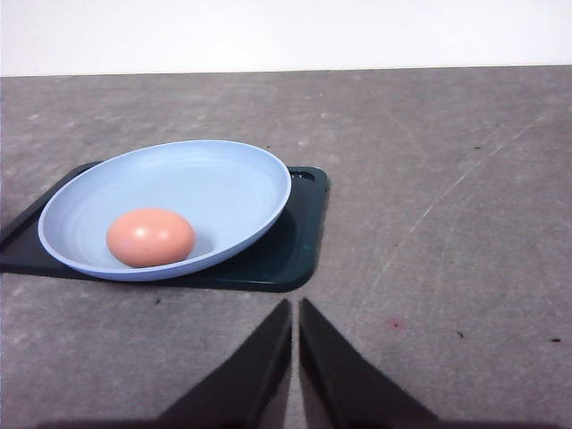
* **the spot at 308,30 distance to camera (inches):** 26.2
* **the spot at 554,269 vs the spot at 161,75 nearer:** spot at 554,269
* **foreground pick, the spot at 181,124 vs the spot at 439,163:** spot at 439,163
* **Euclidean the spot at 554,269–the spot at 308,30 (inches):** 21.1
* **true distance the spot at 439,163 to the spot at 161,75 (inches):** 21.0
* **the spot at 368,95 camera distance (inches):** 23.0
